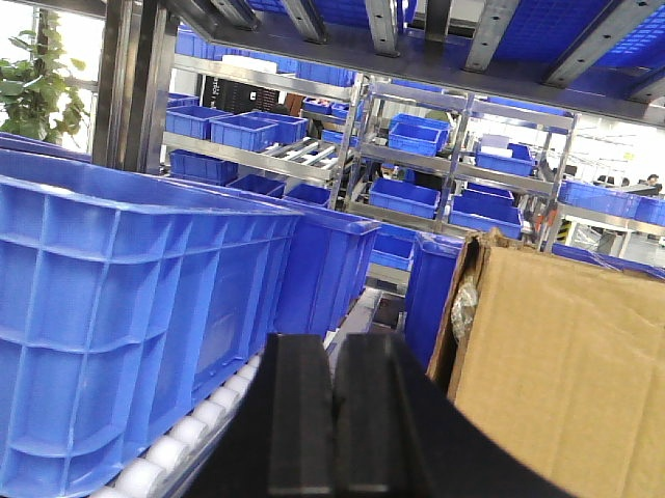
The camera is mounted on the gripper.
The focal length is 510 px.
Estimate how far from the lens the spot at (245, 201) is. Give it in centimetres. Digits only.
65.0

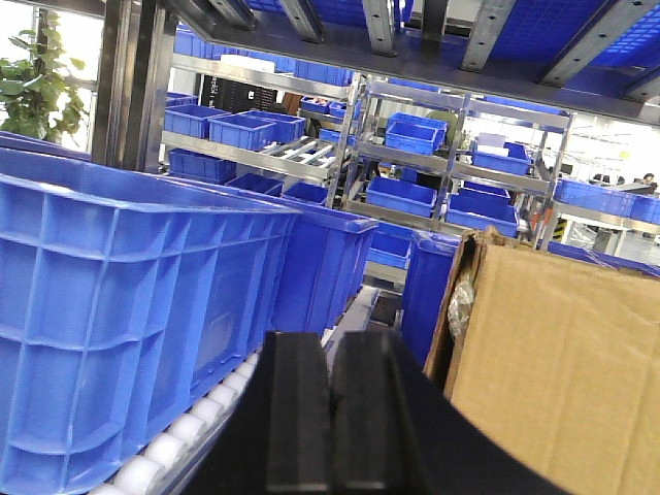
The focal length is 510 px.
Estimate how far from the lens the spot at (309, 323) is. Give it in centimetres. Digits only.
66.0

